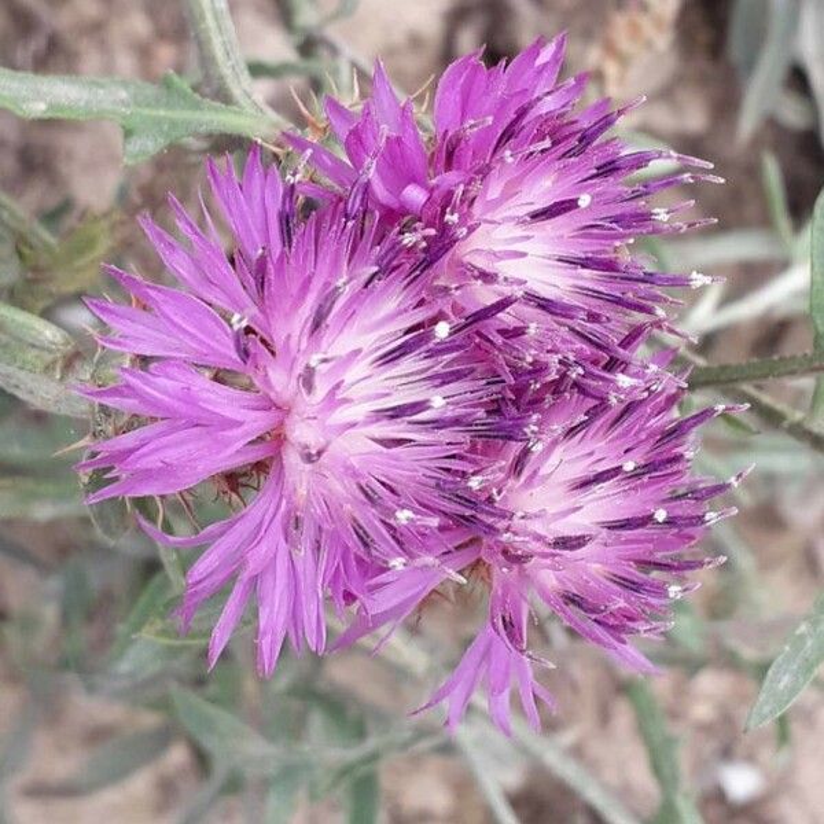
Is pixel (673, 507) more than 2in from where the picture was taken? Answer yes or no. yes
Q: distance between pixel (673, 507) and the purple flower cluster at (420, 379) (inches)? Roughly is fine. 1in
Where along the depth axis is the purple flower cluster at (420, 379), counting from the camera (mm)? 123mm
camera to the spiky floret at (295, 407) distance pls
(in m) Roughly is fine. 0.12m
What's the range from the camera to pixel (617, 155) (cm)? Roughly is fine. 13cm
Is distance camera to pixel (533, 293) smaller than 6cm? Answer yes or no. no
